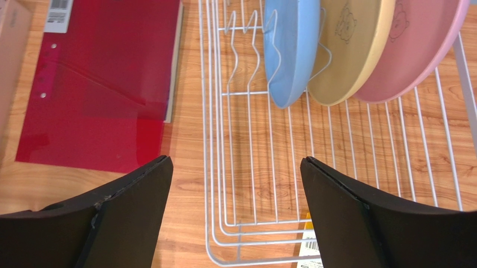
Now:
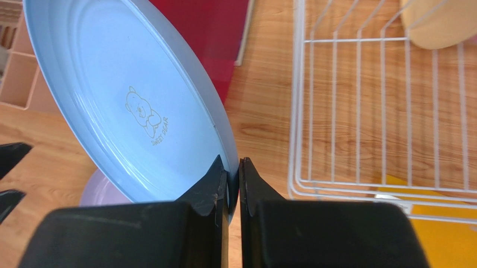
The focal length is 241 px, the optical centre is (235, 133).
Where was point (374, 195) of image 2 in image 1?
[301, 235]
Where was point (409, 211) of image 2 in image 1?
hidden
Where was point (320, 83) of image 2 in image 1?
[245, 133]
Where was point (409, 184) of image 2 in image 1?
hidden
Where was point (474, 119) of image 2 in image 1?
[369, 154]
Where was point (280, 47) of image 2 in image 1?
[206, 102]
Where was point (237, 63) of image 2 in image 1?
[166, 121]
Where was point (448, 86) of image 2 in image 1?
[347, 128]
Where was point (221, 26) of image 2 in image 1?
[146, 87]
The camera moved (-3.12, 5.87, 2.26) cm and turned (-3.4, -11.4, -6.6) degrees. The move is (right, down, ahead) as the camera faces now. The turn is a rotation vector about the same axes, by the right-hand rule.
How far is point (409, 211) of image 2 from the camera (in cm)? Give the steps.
Match in image 1: hidden, so can't triangulate
Depth ≈ 29.3 cm
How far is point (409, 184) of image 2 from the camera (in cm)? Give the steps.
Match in image 1: hidden, so can't triangulate
Depth ≈ 30.8 cm
